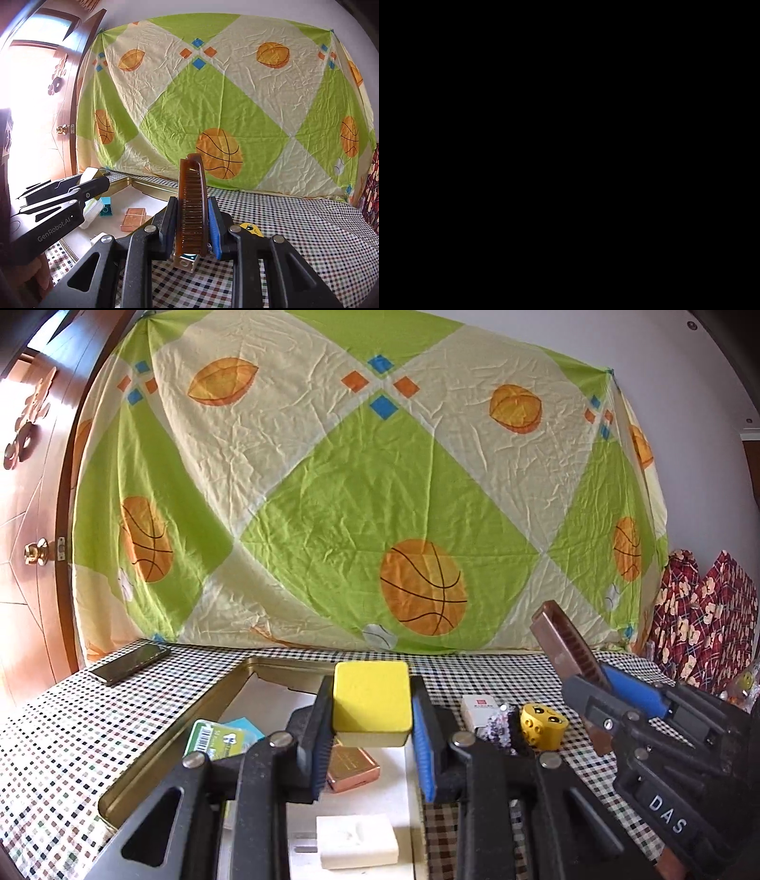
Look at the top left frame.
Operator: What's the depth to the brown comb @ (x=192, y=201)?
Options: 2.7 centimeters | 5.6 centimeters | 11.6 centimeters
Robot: 11.6 centimeters
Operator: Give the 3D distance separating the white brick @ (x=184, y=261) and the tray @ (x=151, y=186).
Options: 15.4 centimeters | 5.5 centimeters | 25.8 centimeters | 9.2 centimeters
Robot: 25.8 centimeters
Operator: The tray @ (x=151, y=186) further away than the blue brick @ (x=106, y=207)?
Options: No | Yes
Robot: Yes
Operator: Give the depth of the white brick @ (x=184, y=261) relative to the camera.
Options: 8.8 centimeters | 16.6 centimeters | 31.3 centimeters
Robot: 16.6 centimeters
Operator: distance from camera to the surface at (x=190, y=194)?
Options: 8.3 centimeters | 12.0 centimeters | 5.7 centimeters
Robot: 12.0 centimeters
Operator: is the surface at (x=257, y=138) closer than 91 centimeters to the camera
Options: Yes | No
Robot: Yes
